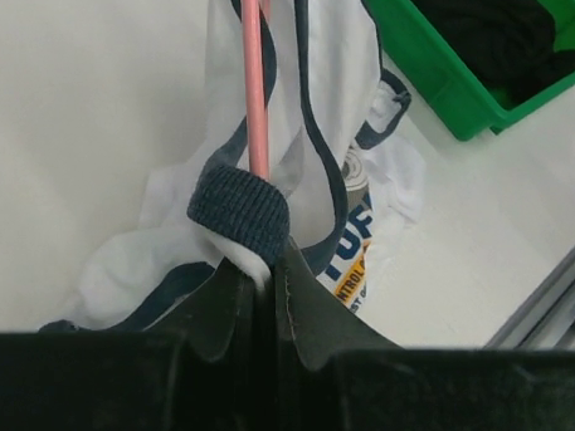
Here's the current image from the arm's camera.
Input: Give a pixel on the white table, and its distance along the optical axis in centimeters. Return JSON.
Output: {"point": [4, 73], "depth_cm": 34.5}
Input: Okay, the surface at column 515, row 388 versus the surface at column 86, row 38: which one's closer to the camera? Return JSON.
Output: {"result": "surface at column 515, row 388"}
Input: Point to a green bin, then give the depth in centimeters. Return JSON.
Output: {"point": [424, 54], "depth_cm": 45.3}
